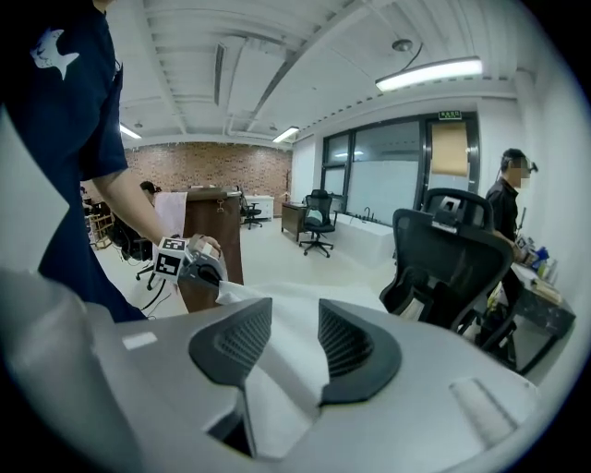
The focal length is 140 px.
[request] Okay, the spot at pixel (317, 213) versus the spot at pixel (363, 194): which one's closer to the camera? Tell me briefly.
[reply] Going with the spot at pixel (317, 213).
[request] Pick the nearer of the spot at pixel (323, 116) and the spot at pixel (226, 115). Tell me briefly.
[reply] The spot at pixel (226, 115) sits closer.
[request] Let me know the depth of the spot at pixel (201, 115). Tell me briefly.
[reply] The depth is 7.1 ft.
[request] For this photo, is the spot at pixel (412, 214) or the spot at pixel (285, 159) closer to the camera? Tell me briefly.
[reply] I'd say the spot at pixel (412, 214).
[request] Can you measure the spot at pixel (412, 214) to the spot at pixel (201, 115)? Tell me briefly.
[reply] Close to 12.9 ft.
